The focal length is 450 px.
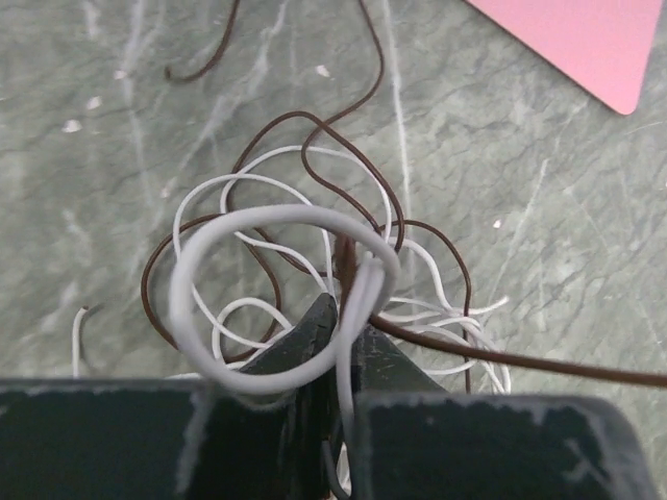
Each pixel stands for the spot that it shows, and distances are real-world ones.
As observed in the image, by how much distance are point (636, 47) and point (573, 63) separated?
0.174 ft

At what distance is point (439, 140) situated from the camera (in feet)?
0.669

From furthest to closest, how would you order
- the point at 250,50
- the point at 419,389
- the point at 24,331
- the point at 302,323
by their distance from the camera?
1. the point at 250,50
2. the point at 24,331
3. the point at 302,323
4. the point at 419,389

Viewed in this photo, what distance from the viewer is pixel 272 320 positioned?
0.178 meters

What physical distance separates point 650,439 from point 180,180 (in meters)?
0.295

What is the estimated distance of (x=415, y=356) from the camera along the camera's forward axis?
0.659 feet

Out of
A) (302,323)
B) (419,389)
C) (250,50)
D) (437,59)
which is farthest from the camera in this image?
(437,59)

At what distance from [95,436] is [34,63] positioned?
162 mm

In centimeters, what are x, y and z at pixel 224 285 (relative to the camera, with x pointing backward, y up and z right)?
(-17.3, -1.4, -4.1)

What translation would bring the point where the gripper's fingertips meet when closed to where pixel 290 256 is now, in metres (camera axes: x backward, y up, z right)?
(-0.031, 0.016, -0.021)

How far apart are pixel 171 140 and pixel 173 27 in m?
0.041

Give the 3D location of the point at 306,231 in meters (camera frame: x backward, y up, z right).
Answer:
(-0.183, 0.007, -0.010)

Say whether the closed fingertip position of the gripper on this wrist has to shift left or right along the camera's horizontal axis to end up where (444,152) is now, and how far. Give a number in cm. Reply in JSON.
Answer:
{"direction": "right", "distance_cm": 4.7}

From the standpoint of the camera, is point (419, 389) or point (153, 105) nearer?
point (419, 389)

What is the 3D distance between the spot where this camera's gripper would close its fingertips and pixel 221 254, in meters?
0.054

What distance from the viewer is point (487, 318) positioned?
0.701 ft

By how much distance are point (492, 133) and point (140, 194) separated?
15.8cm

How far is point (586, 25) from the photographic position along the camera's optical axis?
23.2cm

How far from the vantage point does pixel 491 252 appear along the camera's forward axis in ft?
0.702

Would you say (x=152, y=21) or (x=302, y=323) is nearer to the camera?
(x=302, y=323)

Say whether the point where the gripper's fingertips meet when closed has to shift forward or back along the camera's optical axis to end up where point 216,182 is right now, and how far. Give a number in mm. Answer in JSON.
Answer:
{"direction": "forward", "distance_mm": 22}

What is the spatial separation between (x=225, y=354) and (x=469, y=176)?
134mm

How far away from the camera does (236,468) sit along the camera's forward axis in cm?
4.0

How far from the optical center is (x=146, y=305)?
0.163m

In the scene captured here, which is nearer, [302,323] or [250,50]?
[302,323]

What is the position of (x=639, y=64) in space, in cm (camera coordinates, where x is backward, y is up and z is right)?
(-24.6, 10.7, 17.6)

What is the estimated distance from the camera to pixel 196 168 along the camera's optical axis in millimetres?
169
